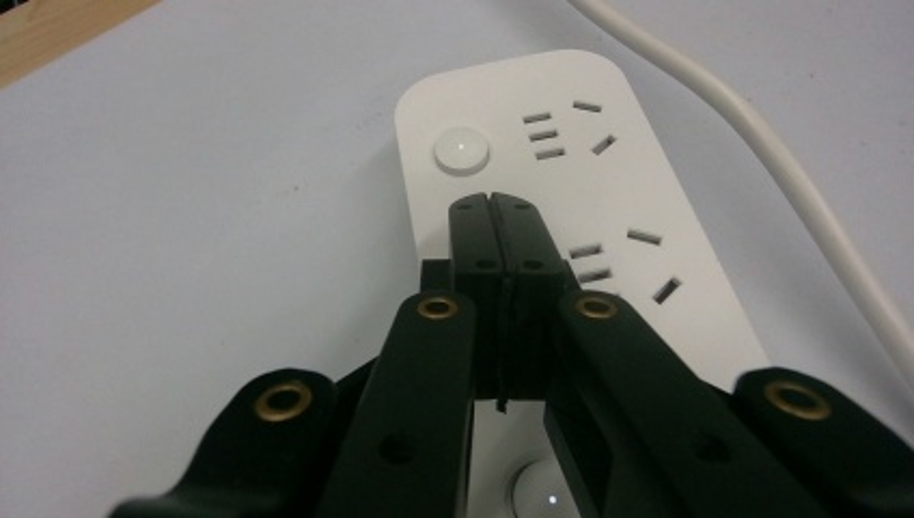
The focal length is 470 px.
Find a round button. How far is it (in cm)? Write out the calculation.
Pixel: (460, 150)
Edge pixels: (434, 151), (488, 151)
Size in the image = 488 - 434 = 54 px
Real size ≈ 1.5 cm
Depth = focal length × real size / size in the image = 470 × 1.5 / 54 = 13.1 cm
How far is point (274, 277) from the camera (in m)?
0.15
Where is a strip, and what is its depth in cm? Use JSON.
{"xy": [602, 184], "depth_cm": 12.1}
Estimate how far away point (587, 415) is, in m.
0.07
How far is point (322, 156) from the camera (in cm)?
17.5
